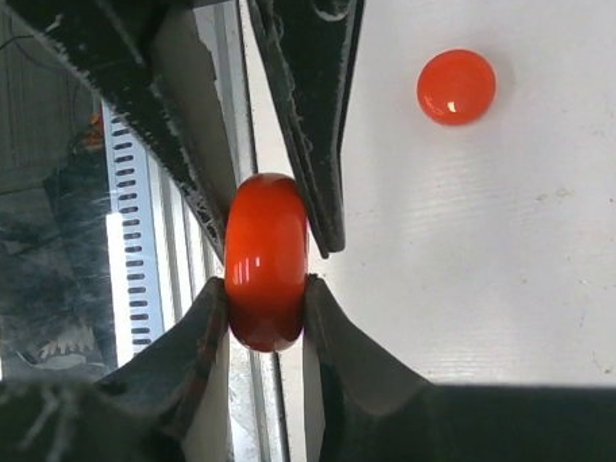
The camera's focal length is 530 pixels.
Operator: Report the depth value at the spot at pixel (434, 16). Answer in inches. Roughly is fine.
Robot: The depth is 14 in.
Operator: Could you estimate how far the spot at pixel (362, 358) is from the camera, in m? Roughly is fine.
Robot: 0.09 m or so.
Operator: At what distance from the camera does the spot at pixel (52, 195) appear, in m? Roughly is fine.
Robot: Somewhere near 0.44 m.
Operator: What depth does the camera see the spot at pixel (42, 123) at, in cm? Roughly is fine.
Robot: About 45 cm.
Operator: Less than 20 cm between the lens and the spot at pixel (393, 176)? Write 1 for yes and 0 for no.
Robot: 0
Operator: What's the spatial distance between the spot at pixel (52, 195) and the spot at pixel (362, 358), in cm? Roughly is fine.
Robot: That's roughly 43 cm.
